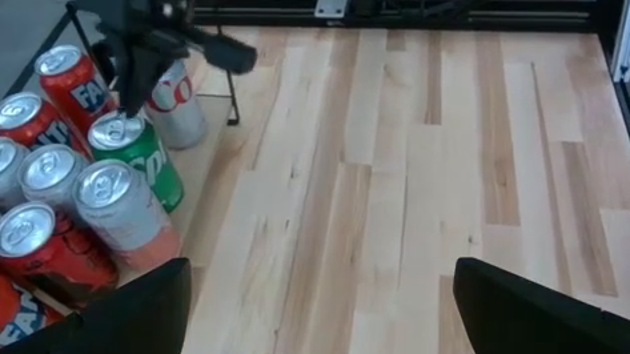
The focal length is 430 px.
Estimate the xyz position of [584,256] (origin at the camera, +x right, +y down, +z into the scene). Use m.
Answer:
(0.294, 0.087, 0.488)

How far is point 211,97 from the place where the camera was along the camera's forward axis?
60.7 cm

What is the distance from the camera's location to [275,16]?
0.767 meters

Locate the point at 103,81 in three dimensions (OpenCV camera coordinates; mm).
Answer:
(-261, -117, 518)

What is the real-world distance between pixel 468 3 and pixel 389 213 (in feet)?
1.312

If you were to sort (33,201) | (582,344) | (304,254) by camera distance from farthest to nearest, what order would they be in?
(304,254) → (33,201) → (582,344)

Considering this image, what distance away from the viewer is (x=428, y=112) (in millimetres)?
627

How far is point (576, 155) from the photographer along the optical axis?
1.877 ft

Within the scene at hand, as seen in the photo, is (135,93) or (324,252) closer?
(135,93)

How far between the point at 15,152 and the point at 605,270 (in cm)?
61.8

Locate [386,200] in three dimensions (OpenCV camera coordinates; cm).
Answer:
(8.8, 2.9, 54.1)

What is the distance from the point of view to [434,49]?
0.707 m

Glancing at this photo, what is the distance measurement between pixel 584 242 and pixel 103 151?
52.0 cm

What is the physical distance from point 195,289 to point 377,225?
22.6 cm

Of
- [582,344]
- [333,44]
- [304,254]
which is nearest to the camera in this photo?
[582,344]

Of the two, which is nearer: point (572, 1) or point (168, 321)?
point (168, 321)

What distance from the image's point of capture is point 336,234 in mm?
514

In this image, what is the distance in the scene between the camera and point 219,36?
0.339 m

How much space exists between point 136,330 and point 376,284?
0.425 meters

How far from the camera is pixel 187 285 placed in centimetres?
9.9

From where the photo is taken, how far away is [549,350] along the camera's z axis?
0.247 ft

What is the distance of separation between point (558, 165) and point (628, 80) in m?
0.192

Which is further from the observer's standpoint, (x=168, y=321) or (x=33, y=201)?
(x=33, y=201)
